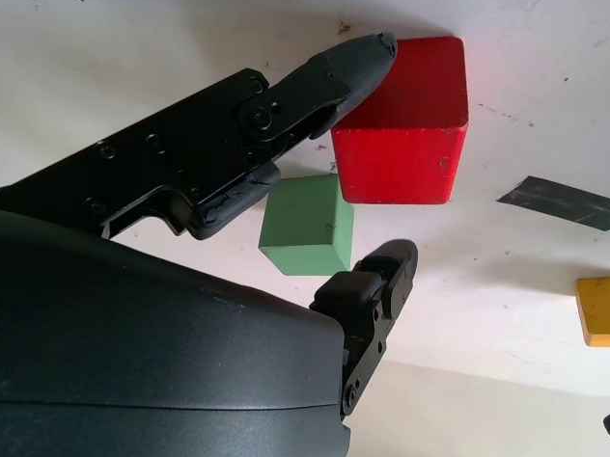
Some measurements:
The distance from the camera to the green block near <304, 222> is twenty-two centimetres.
The vector from the red block near <405, 126> to the green block near <304, 222> has a length of ten centimetres.
The estimated depth of the spot at pixel <91, 71> from the camera is nineteen centimetres.
The straight-line distance between the spot at pixel <427, 118> and the spot at pixel <28, 75> is twenty centimetres.
